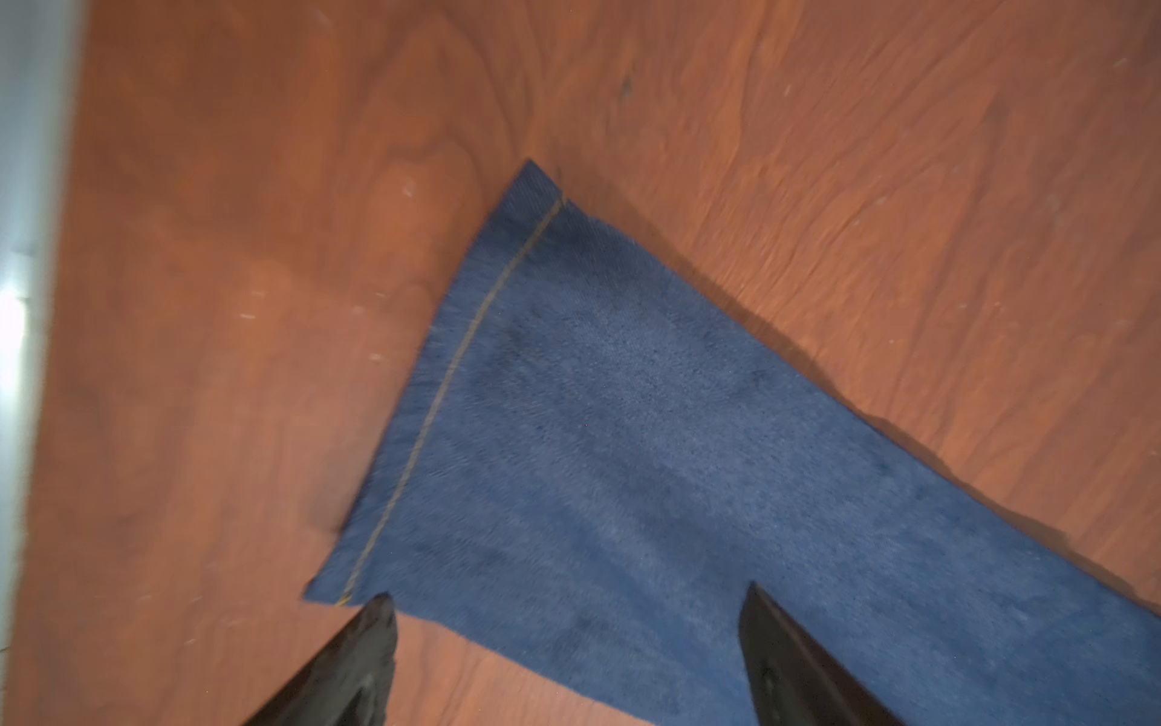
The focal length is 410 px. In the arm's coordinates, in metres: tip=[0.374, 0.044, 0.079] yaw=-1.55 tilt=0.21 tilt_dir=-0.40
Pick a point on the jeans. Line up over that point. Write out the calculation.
Jeans: pixel (614, 464)
Going straight down, the gripper lands at: (551, 459)
Offset right in the picture ≈ 0.026 m
Offset up in the picture ≈ -0.004 m
Picture right, in the arm's axes = (cos(yaw), sin(yaw)) = (cos(-1.55), sin(-1.55)) = (0.021, -1.000)
Picture up, in the arm's axes = (-sin(yaw), cos(yaw)) = (1.000, 0.021)
Move = offset right × picture right + offset up × picture up = 0.026 × (0.021, -1.000) + (-0.004) × (1.000, 0.021) = (-0.003, -0.026) m
Goal = tip + move = (0.374, 0.044) + (-0.003, -0.026) = (0.371, 0.018) m
Length of the move = √((-0.003)² + (-0.026)²) = 0.026 m
Lined up already (within 0.02 m)? 0.026 ≥ 0.02, so no
